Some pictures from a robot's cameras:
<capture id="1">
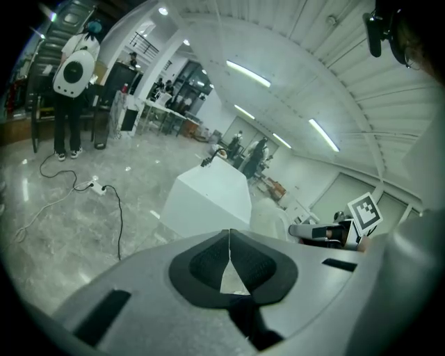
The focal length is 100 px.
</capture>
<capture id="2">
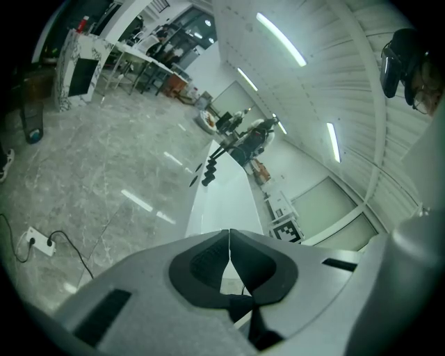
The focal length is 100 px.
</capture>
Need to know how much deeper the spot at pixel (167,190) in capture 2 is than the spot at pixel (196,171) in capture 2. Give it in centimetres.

~14 centimetres

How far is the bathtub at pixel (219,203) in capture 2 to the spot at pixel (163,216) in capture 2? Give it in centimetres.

~73 centimetres

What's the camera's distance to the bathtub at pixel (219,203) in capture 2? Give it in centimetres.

~140 centimetres

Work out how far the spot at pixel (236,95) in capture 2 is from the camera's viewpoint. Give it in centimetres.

~483 centimetres

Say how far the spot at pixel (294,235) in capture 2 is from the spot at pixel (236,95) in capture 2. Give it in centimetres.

~657 centimetres

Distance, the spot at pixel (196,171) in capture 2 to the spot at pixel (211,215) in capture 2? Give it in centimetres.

~55 centimetres

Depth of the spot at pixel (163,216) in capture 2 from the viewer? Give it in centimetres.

~85 centimetres

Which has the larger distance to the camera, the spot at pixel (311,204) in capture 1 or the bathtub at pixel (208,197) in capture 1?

The spot at pixel (311,204) in capture 1

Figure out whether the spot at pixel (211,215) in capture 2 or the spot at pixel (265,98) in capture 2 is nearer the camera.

The spot at pixel (211,215) in capture 2

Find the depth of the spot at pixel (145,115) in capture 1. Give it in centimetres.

~235 centimetres

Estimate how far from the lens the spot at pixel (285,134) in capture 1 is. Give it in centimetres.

~450 centimetres

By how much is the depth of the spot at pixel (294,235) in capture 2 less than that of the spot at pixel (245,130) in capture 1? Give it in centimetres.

611 centimetres

